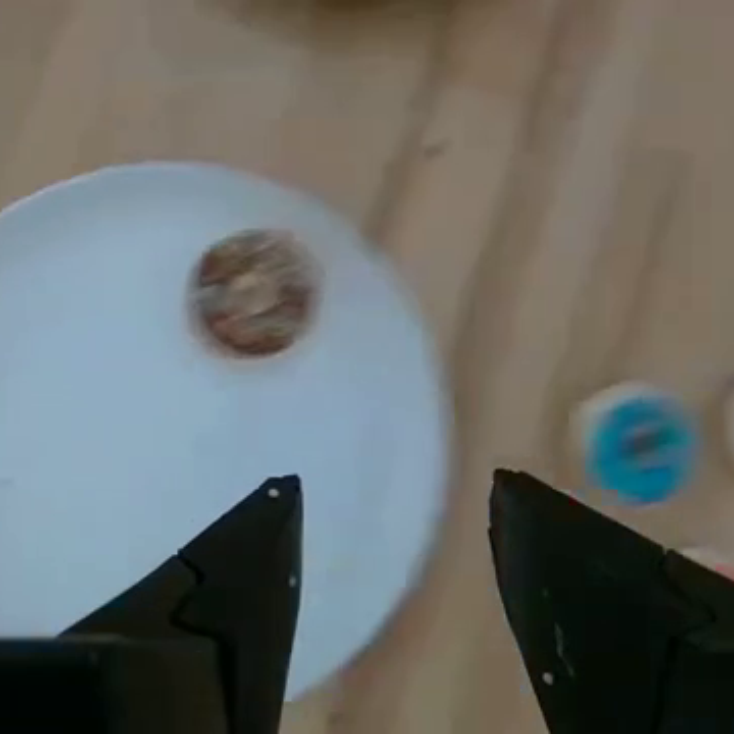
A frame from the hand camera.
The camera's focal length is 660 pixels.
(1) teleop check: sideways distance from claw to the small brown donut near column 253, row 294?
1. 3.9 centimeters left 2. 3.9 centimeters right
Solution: 1. 3.9 centimeters left
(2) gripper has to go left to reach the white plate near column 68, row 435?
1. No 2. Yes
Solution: 2. Yes
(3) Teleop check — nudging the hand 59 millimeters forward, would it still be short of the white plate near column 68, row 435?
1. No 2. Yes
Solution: 2. Yes
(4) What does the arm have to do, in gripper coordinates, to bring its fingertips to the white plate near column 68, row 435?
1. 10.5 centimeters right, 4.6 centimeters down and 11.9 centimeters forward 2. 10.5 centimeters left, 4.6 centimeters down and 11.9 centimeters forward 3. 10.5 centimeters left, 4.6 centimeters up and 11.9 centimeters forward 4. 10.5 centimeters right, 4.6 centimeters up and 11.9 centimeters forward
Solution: 2. 10.5 centimeters left, 4.6 centimeters down and 11.9 centimeters forward
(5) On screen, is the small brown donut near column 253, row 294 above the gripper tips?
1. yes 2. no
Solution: 1. yes
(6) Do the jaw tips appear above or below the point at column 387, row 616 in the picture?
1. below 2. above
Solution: 2. above
